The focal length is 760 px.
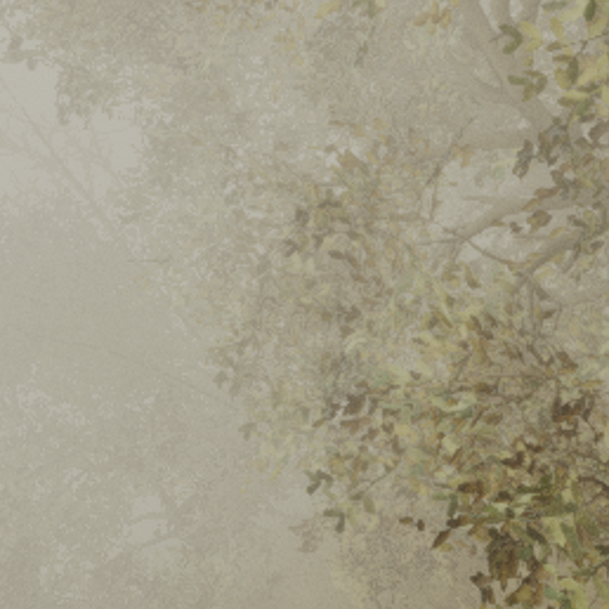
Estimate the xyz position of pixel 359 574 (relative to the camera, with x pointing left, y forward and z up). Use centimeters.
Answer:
(-83, 1245, -392)

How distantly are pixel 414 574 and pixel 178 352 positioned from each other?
789 cm

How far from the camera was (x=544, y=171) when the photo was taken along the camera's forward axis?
49.1ft

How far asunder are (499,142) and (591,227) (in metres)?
3.16

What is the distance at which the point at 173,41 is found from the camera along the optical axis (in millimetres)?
11055

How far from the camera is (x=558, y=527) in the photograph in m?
5.02

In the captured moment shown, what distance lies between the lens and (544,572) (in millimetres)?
5104

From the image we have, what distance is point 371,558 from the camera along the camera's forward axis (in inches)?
497

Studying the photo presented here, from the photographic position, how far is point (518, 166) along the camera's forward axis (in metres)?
5.92

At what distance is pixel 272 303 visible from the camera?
10.9 metres

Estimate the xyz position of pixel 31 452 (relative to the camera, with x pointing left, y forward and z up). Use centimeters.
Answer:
(683, 1979, -344)

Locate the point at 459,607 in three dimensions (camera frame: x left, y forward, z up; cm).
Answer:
(-226, 1216, -427)

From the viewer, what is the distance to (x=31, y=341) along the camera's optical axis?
62.4 ft

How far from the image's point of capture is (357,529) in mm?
12826
